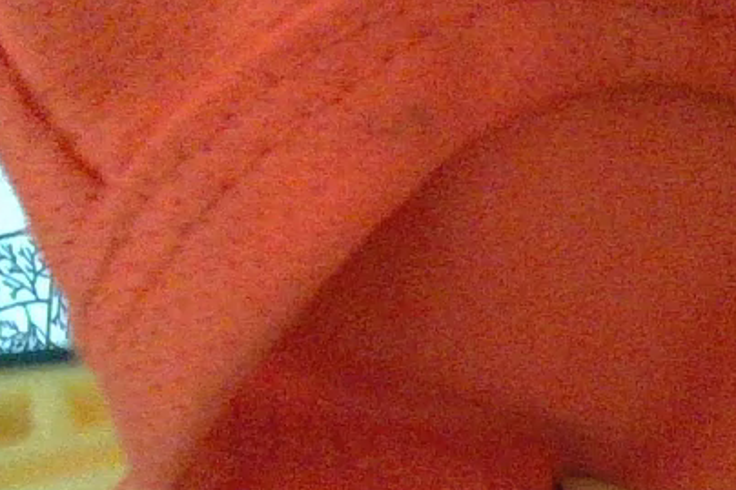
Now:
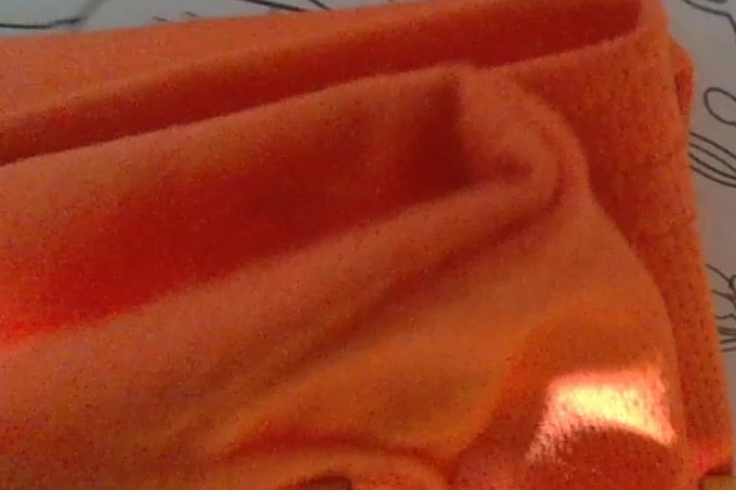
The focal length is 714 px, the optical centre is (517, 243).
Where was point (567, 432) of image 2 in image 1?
out of view
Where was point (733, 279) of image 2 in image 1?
out of view
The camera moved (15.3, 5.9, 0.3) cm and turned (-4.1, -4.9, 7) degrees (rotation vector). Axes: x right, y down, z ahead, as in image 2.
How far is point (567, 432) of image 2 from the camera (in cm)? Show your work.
In image 1: out of view, so can't triangulate
Depth: about 8.5 cm
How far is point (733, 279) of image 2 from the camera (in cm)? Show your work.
In image 1: out of view, so can't triangulate
Depth: about 8.5 cm
